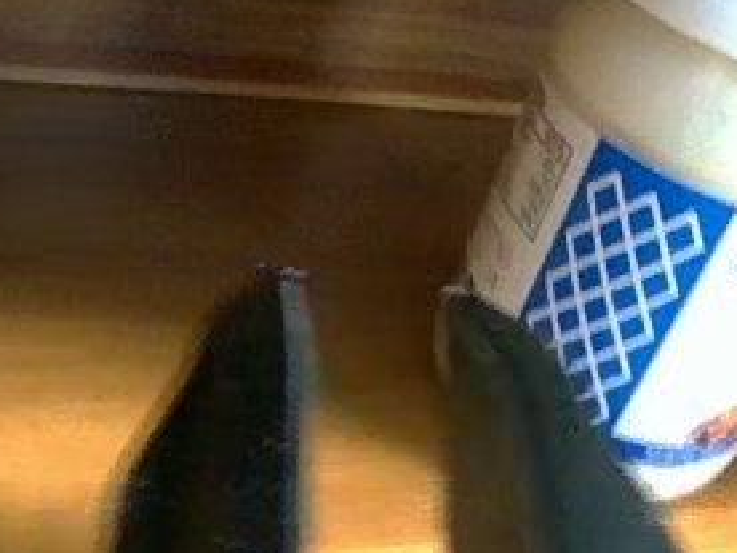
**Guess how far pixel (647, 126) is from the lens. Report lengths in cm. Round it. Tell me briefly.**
Approximately 14 cm.

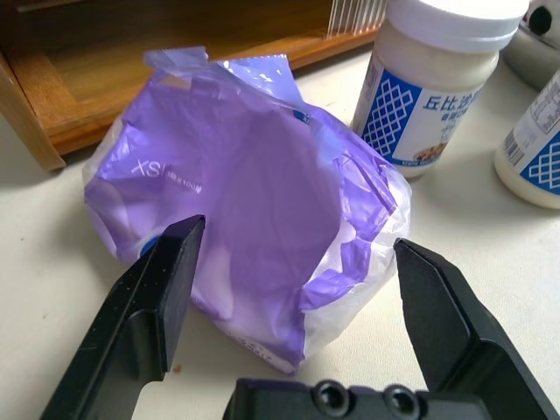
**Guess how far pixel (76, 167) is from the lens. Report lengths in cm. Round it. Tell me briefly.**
Approximately 19 cm.

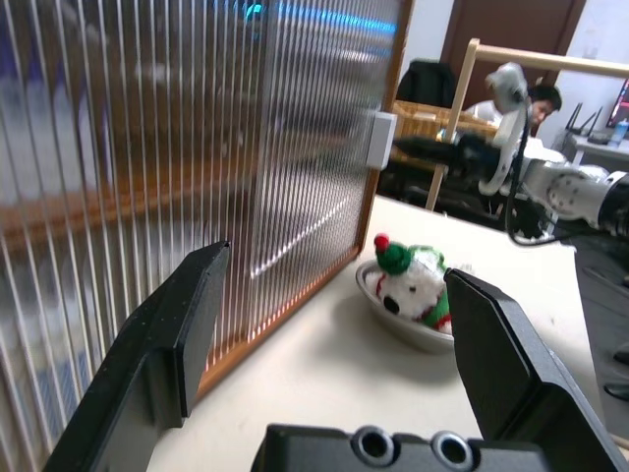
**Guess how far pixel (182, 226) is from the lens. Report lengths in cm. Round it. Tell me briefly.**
Approximately 21 cm.

